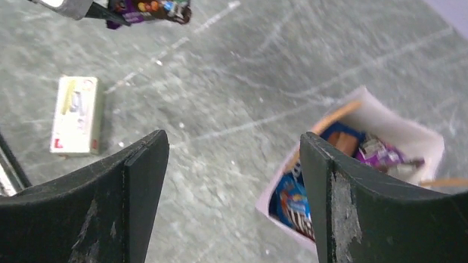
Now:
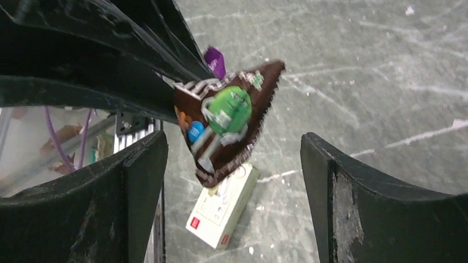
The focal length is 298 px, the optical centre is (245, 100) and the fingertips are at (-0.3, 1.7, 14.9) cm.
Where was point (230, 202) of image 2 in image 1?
[87, 113]
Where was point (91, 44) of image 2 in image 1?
out of view
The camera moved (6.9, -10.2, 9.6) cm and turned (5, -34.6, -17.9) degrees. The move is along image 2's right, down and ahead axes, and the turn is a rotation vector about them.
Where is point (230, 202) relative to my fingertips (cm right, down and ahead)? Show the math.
In image 1: (87, 113)
Lens distortion: small
With the camera's turn undone = (87, 113) rotated by (-5, 34.6, 17.9) degrees = (276, 119)
Shift in y = 119 − 202 = -83 px
Pixels from centre = 119 − 100 = 19 px
Depth = (focal length × move down − pixels from centre × move ahead) / shift = (298 × (-10.2) − 19 × 9.6) / (-83) = (-3039.6 − 182.4) / (-83) = -3222 / (-83) = 38.8 cm
Right of the camera = (x − centre x) × depth / focal length = (230 − 245) × 38.8 / 298 = -2.0 cm
Down from the camera = (y − centre y) × depth / focal length = (202 − 100) × 38.8 / 298 = 13.3 cm
Offset = (right, down, depth) − fingertips = (-2.0, 13.3, 38.8) − (-0.3, 1.7, 14.9) = (-1.7, 11.6, 23.9) cm
Between the fingers? no
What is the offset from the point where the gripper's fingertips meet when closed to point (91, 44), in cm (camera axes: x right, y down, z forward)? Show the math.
In image 1: out of view, so can't triangulate
Depth by eye ≈ 17.0 cm
Right of the camera = (x − centre x) × depth / focal length = (91 − 245) × 17.0 / 298 = -8.8 cm
Down from the camera = (y − centre y) × depth / focal length = (44 − 100) × 17.0 / 298 = -3.2 cm
Offset = (right, down, depth) − fingertips = (-8.8, -3.2, 17.0) − (-0.3, 1.7, 14.9) = (-8.5, -4.9, 2.1) cm
Between the fingers? no
